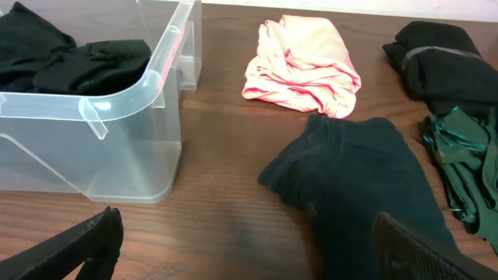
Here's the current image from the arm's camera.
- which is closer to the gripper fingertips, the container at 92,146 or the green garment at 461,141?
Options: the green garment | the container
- the container
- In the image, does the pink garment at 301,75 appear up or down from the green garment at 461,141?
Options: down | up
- up
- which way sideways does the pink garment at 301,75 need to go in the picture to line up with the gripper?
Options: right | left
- left
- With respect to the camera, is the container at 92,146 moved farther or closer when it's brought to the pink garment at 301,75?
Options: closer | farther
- farther
